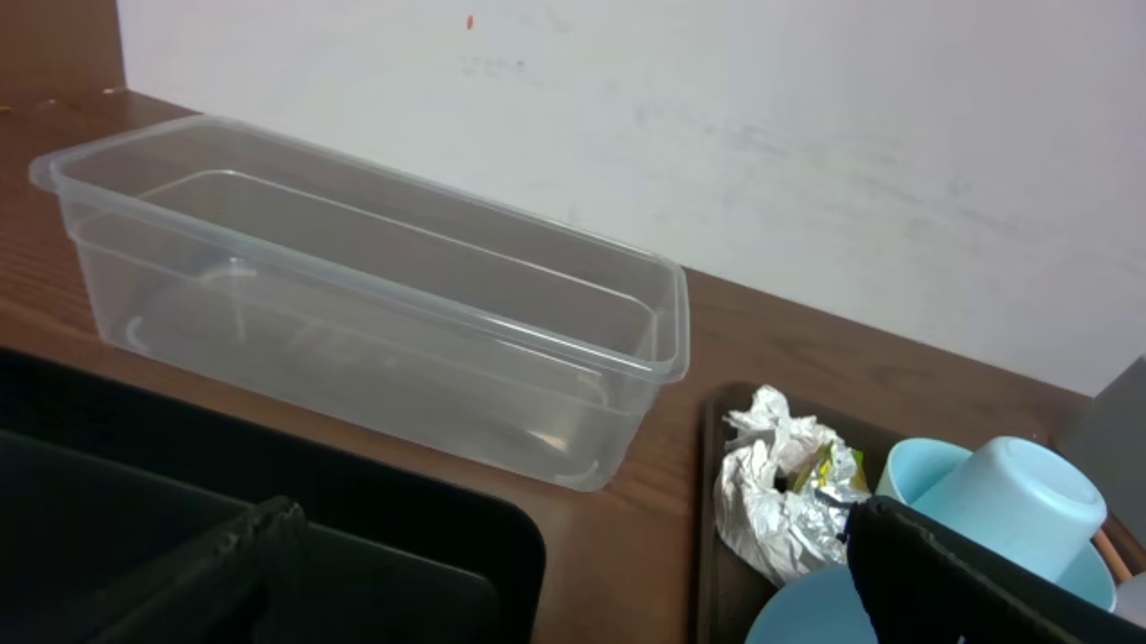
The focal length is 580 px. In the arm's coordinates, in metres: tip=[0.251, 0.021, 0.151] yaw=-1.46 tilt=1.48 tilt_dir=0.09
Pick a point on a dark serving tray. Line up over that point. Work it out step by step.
Dark serving tray: at (133, 467)
Where the gripper would land: below the image
Offset right in the image ≈ -0.157 m
Offset up in the image ≈ 0.119 m
Image right, in the arm's axes = (cos(yaw), sin(yaw)) = (cos(-1.46), sin(-1.46)) = (0.111, -0.994)
Image up, in the arm's axes = (-sin(yaw), cos(yaw)) = (0.994, 0.111)
Move = offset right × image right + offset up × image up = -0.157 × (0.111, -0.994) + 0.119 × (0.994, 0.111) = (0.101, 0.169) m
New position = tip + move = (0.251, 0.021) + (0.101, 0.169) = (0.352, 0.190) m
Length of the move = √(0.101² + 0.169²) = 0.197 m
Already lined up (within 0.02 m)? 0.197 ≥ 0.02, so no
